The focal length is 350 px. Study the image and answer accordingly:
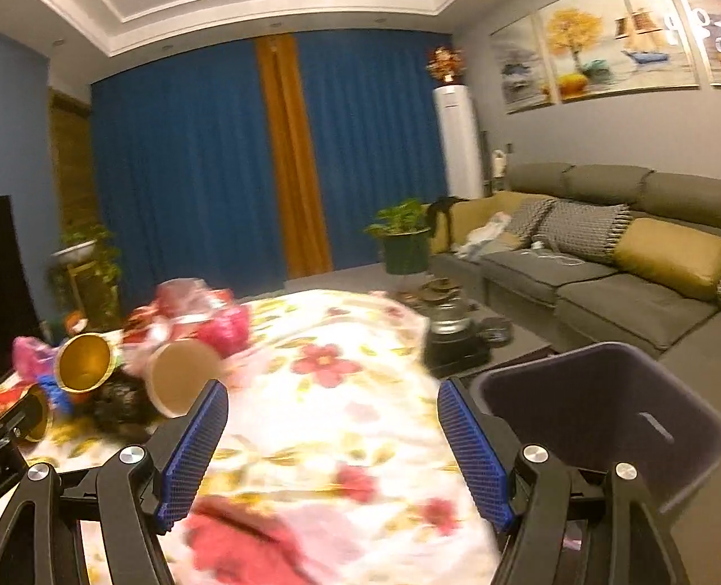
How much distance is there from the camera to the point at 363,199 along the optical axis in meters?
3.137

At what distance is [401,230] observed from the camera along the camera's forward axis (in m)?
1.312

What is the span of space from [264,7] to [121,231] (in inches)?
93.51

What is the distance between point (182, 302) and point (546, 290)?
1.541 metres

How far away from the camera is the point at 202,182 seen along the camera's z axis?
8.997 feet

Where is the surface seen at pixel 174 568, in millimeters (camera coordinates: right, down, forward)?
(-107, 167, 135)

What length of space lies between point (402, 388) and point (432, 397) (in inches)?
1.36

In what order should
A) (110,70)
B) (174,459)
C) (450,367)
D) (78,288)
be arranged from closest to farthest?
(174,459) < (450,367) < (78,288) < (110,70)

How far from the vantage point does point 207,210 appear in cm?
281.9

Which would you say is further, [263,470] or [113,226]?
[113,226]

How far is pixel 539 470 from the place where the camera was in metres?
0.065

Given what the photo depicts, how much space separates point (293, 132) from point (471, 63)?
1.956 meters

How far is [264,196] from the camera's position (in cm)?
292.3

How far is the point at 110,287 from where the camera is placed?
5.752ft

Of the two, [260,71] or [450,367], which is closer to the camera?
[450,367]

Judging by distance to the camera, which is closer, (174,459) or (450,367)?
(174,459)

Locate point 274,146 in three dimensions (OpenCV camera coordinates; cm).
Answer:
(-74.1, -130.8, 283.0)

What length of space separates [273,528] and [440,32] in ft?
13.496

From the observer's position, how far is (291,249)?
3.095 metres

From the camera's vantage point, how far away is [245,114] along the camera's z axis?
269.0cm

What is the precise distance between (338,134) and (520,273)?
83.45 inches

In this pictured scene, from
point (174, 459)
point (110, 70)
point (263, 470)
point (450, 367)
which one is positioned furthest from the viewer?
point (110, 70)

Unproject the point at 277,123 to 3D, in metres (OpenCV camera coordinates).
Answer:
(-0.719, -1.515, 2.780)
